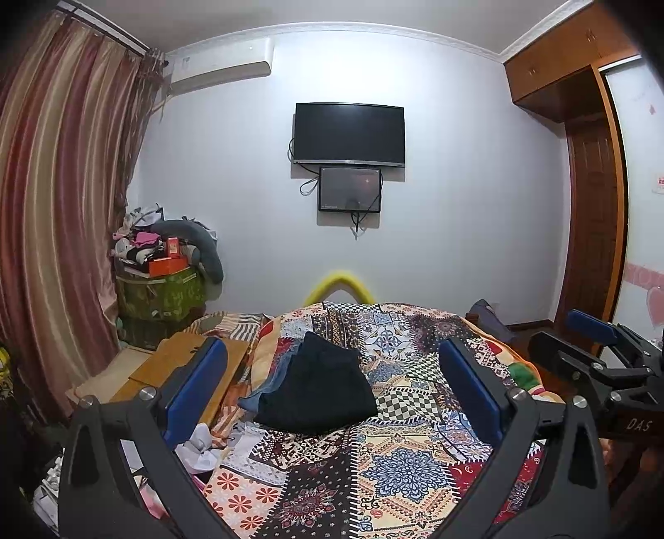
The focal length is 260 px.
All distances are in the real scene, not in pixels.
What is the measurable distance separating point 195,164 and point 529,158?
2.67 m

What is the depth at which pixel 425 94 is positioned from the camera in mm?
1460

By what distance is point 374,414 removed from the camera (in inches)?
18.62

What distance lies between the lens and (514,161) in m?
1.55

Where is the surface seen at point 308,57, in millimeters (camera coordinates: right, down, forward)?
(-179, -1541, 1394)

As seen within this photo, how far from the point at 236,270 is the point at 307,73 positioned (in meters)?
1.52

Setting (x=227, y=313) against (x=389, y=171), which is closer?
(x=227, y=313)

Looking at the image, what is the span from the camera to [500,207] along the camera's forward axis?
1.64m

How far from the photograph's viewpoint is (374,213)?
165.4 cm

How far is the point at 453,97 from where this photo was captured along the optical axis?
1456mm

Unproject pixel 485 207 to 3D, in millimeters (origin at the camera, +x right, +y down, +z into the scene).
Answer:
(1136, -458, 1638)

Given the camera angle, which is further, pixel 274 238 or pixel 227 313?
pixel 274 238

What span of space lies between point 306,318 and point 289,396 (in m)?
0.40

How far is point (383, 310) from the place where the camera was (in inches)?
40.62

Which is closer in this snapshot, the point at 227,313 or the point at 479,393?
the point at 479,393

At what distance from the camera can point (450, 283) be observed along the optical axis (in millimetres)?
1767

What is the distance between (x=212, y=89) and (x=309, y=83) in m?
0.76

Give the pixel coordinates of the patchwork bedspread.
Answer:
(399, 469)
